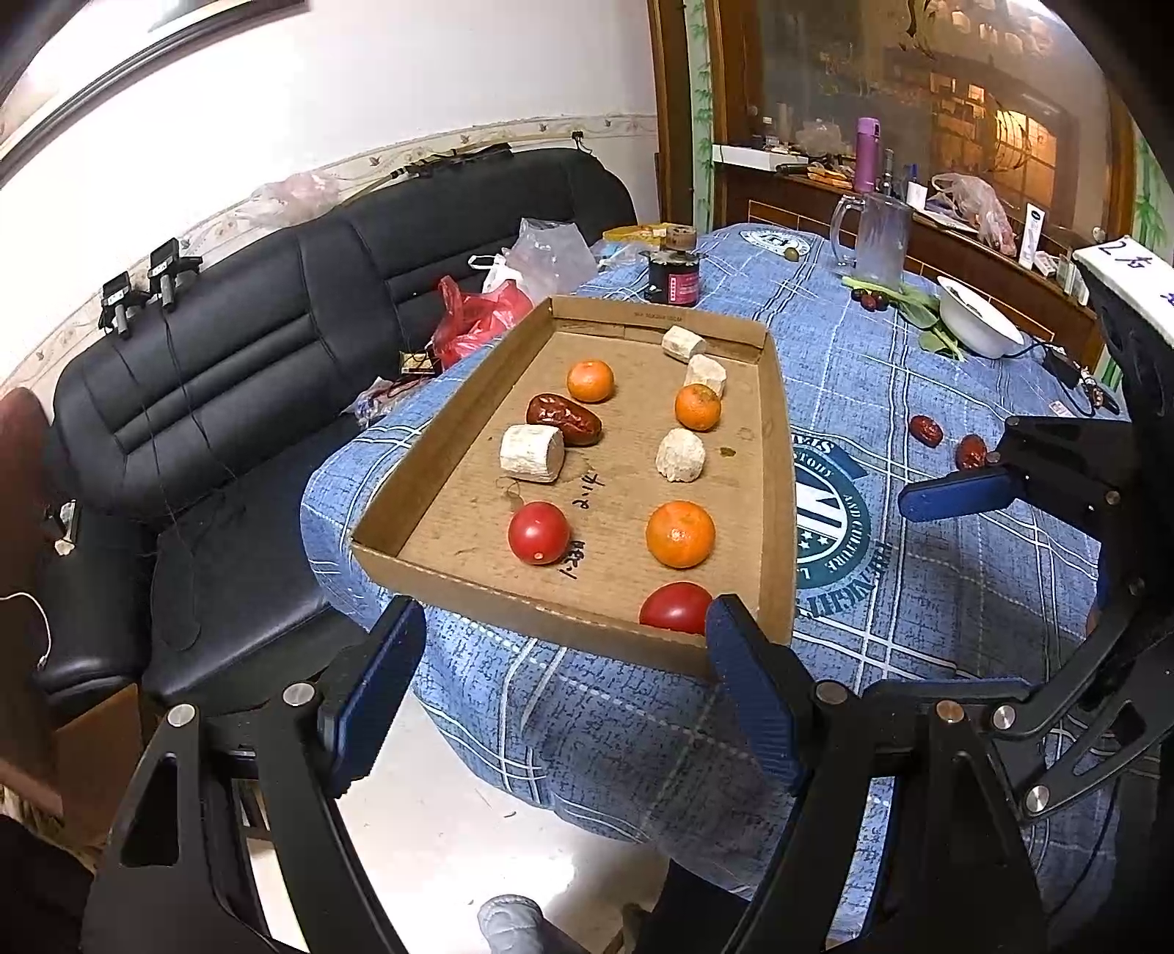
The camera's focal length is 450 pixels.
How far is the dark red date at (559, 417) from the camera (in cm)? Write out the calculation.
Real size ≈ 4.8 cm
Edges: (531, 401), (599, 439)
Apparent size = √((599 - 531)² + (439 - 401)²) = 78 px
Depth = focal length × real size / apparent size = 450 × 4.8 / 78 = 27.7 cm
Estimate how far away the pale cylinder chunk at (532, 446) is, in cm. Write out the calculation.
Real size ≈ 3.2 cm
Edges: (532, 425), (532, 481)
Apparent size = 481 - 425 = 56 px
Depth = focal length × real size / apparent size = 450 × 3.2 / 56 = 25.7 cm
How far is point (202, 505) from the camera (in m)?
0.819
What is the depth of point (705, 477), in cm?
26.7
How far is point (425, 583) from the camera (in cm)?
19.4
